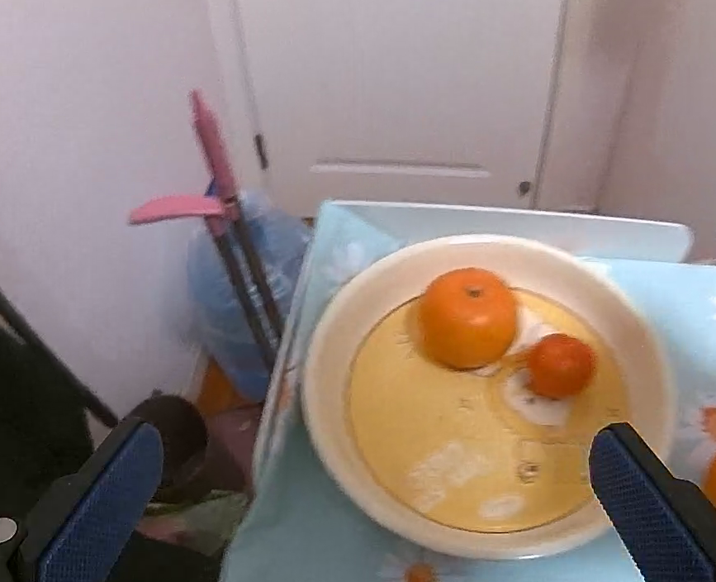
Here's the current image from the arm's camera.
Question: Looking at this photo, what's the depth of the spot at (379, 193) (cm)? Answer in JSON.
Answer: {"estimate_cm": 142.3}

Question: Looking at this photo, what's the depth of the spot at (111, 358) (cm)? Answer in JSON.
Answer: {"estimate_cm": 82.1}

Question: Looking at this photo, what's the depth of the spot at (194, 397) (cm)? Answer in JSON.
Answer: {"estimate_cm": 112.2}

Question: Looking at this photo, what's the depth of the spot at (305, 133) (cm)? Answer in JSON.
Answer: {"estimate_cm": 129.5}

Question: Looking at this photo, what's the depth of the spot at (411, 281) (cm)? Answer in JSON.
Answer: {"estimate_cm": 31.6}

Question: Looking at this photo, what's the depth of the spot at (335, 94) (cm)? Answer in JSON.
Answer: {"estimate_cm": 119.5}

